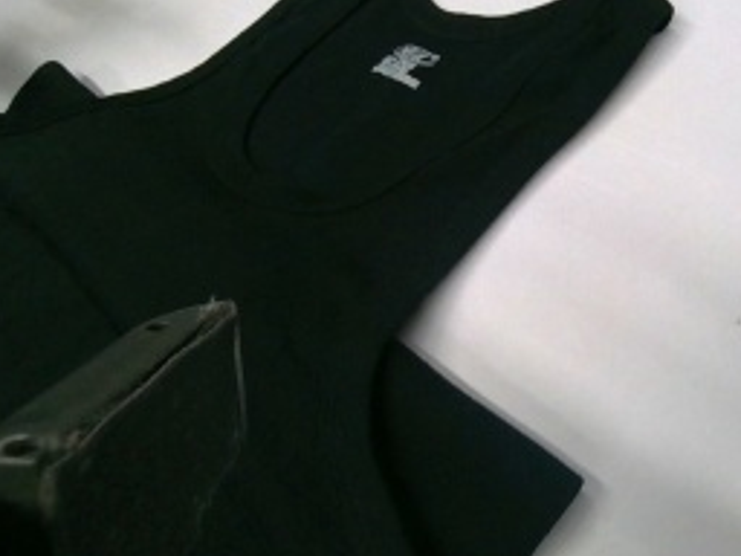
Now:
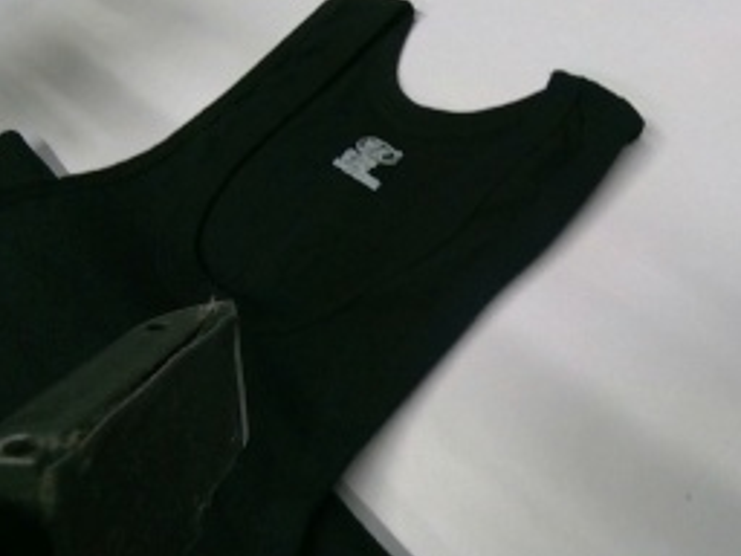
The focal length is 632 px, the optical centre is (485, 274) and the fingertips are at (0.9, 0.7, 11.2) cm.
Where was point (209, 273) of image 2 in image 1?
[258, 168]
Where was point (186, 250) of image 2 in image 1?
[235, 149]
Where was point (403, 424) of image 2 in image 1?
[461, 280]
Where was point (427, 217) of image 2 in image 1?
[468, 107]
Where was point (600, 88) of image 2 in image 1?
out of view
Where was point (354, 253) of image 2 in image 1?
[400, 141]
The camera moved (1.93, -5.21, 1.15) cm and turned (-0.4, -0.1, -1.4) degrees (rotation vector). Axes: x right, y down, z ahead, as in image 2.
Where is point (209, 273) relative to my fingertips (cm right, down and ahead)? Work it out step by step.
Match in image 1: (258, 168)
Lens distortion: small
Without the rotation = (258, 168) rotated by (0.4, 0.1, 1.4) degrees = (262, 158)
Disparity in y = 158 − 273 = -115 px
Pixels from centre = 158 − 274 = -116 px
Depth = (focal length × move down − pixels from centre × move ahead) / disparity = (632 × (-5.21) − (-116) × 1.15) / (-115) = (-3292.72 − (-133.4)) / (-115) = -3159.32 / (-115) = 27.5 cm
Right of the camera = (x − centre x) × depth / focal length = (209 − 485) × 27.5 / 632 = -12.0 cm
Down from the camera = (y − centre y) × depth / focal length = (273 − 274) × 27.5 / 632 = 0.0 cm
From the fingertips = (right, down, depth) − fingertips = (-12.0, 0.0, 27.5) − (0.9, 0.7, 11.2) = (-12.9, -0.7, 16.3) cm
Is that point where the fingertips would close? no
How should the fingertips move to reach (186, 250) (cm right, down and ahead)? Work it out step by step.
Match in image 1: (235, 149)
Lens distortion: small
Without the rotation = (235, 149) rotated by (0.4, 0.1, 1.4) degrees = (239, 138)
Disparity in y = 138 − 250 = -112 px
Pixels from centre = 138 − 274 = -136 px
Depth = (focal length × move down − pixels from centre × move ahead) / disparity = (632 × (-5.21) − (-136) × 1.15) / (-112) = (-3292.72 − (-156.4)) / (-112) = -3136.32 / (-112) = 28.0 cm
Right of the camera = (x − centre x) × depth / focal length = (186 − 485) × 28.0 / 632 = -13.2 cm
Down from the camera = (y − centre y) × depth / focal length = (250 − 274) × 28.0 / 632 = -1.1 cm
From the fingertips = (right, down, depth) − fingertips = (-13.2, -1.1, 28.0) − (0.9, 0.7, 11.2) = (-14.1, -1.8, 16.8) cm
Is that point where the fingertips would close? no
